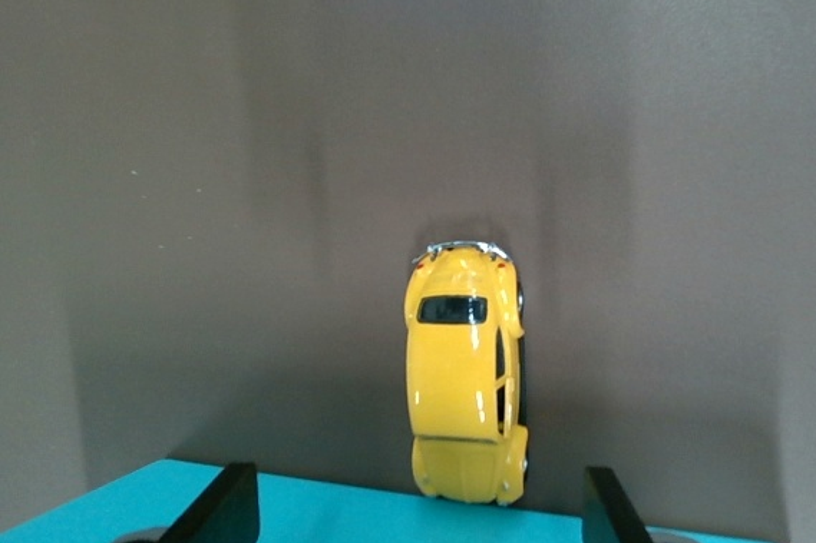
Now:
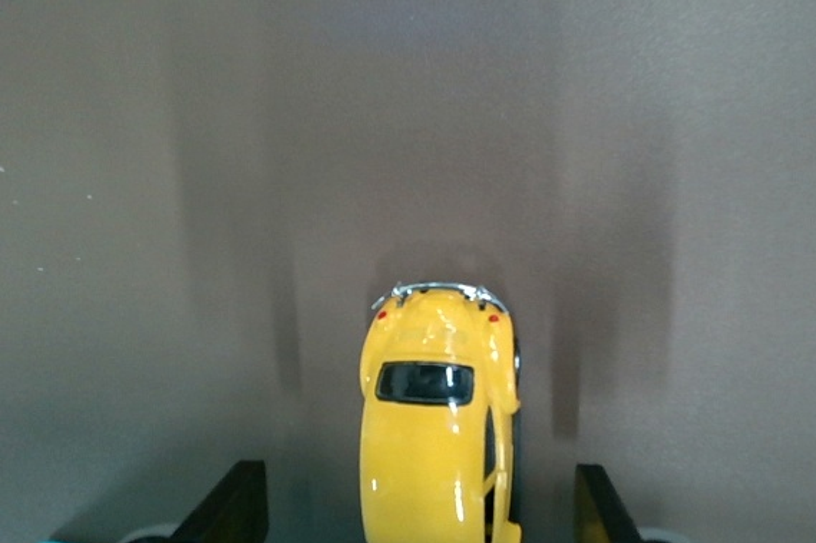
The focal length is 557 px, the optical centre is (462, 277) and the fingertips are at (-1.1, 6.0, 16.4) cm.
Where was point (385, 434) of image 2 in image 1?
[424, 347]
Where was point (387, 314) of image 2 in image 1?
[424, 266]
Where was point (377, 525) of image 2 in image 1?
[419, 412]
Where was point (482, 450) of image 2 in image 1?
[494, 356]
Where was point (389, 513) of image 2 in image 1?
[428, 402]
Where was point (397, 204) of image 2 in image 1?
[427, 183]
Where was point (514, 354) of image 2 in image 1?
[517, 294]
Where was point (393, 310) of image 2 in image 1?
[428, 262]
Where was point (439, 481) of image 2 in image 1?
[463, 378]
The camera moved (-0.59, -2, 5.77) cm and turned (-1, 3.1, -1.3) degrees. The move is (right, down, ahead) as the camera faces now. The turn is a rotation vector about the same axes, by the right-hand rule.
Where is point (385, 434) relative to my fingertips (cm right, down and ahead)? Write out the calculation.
In image 1: (424, 347)
Lens distortion: small
Corrected for the turn = (424, 347) rotated by (1, -3.1, 1.3) degrees = (392, 336)
Parallax in y = 336 − 434 = -98 px
Pixels from centre = 336 − 277 = 59 px
Depth = (focal length × move down − pixels from centre × move ahead) ÷ parallax = (557 × (-2) − 59 × 5.77) ÷ (-98) = (-1114 − 340.43) ÷ (-98) = -1454.43 ÷ (-98) = 14.8 cm
Right of the camera = (x − centre x) × depth ÷ focal length = (385 − 462) × 14.8 ÷ 557 = -2.0 cm
Down from the camera = (y − centre y) × depth ÷ focal length = (434 − 277) × 14.8 ÷ 557 = 4.2 cm
From the fingertips = (right, down, depth) − fingertips = (-2.0, 4.2, 14.8) − (-1.1, 6.0, 16.4) = (-0.9, -1.8, -1.6) cm
Between the fingers? no
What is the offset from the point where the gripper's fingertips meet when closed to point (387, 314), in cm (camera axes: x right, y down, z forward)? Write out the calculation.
In image 1: (424, 266)
Lens distortion: small
Corrected for the turn = (424, 266) rotated by (1, -3.1, 1.3) degrees = (394, 255)
Parallax in y = 255 − 314 = -59 px
Pixels from centre = 255 − 277 = -22 px
Depth = (focal length × move down − pixels from centre × move ahead) ÷ parallax = (557 × (-2) − (-22) × 5.77) ÷ (-59) = (-1114 − (-126.94)) ÷ (-59) = -987.06 ÷ (-59) = 16.7 cm
Right of the camera = (x − centre x) × depth ÷ focal length = (387 − 462) × 16.7 ÷ 557 = -2.2 cm
Down from the camera = (y − centre y) × depth ÷ focal length = (314 − 277) × 16.7 ÷ 557 = 1.1 cm
From the fingertips = (right, down, depth) − fingertips = (-2.2, 1.1, 16.7) − (-1.1, 6.0, 16.4) = (-1.1, -4.9, 0.3) cm
Between the fingers? no
